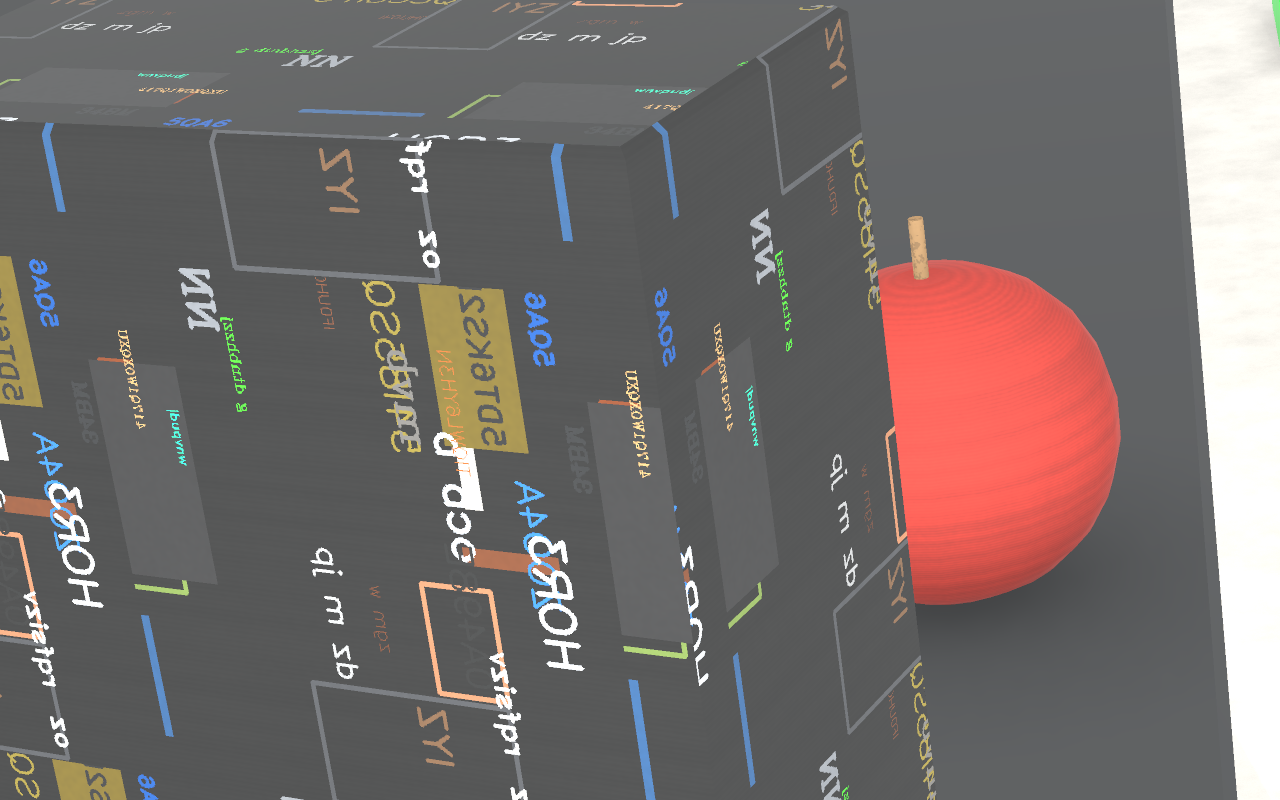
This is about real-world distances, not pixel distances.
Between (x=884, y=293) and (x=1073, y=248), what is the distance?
0.582 ft

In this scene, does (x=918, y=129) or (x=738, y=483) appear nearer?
(x=738, y=483)

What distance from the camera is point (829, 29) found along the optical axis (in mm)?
283

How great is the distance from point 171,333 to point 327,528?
21 mm

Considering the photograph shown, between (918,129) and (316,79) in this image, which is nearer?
(316,79)

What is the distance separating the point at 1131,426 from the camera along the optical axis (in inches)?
24.47

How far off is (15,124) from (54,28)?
0.101 ft

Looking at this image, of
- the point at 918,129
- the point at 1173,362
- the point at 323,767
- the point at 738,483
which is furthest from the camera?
the point at 918,129

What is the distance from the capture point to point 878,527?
298mm

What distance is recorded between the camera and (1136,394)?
2.085ft

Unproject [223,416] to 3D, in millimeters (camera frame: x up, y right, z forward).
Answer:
(-1, -35, 285)

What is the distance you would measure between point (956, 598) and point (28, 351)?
27.8 cm

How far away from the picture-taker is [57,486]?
0.299 metres

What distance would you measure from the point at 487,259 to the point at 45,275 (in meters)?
0.046

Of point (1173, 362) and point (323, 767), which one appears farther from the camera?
point (1173, 362)

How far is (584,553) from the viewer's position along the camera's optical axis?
27.2 centimetres

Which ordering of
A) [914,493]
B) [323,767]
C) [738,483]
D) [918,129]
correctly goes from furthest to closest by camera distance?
[918,129]
[914,493]
[323,767]
[738,483]

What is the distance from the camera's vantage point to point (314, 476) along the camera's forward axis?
28.3cm

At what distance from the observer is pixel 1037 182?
759 millimetres

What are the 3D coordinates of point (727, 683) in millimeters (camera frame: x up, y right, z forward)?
(-23, 7, 275)

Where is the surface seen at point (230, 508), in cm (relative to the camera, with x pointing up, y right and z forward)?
(-0.9, -3.5, 28.9)

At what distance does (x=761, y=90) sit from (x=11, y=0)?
0.147 metres

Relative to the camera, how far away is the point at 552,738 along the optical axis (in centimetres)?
28.1
